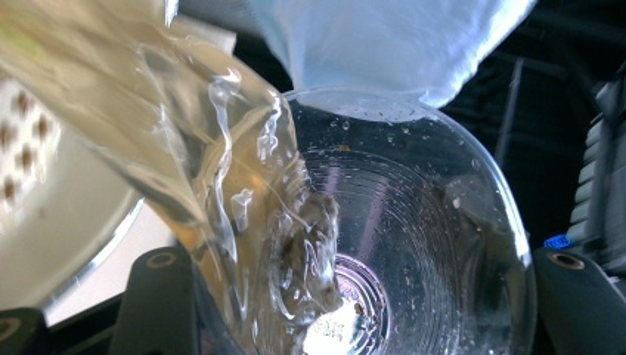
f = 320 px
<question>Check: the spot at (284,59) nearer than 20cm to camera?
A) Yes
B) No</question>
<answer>B</answer>
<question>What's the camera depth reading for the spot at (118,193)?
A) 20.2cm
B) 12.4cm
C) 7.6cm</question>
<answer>B</answer>
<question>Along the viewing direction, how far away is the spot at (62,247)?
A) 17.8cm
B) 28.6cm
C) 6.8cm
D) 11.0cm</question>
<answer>D</answer>
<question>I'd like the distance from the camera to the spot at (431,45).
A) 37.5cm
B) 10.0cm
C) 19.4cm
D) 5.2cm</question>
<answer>C</answer>
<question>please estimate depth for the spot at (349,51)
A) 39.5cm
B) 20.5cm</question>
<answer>B</answer>
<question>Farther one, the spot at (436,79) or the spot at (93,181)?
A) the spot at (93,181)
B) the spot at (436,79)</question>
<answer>B</answer>
